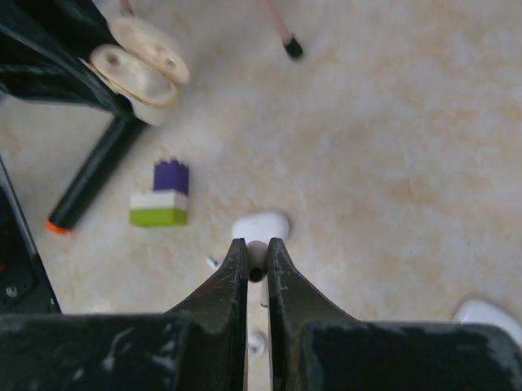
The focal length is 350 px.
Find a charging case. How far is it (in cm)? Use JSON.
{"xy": [139, 67], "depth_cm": 19.2}
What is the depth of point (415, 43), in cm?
40.7
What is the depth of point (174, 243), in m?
0.447
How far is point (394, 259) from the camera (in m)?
0.364
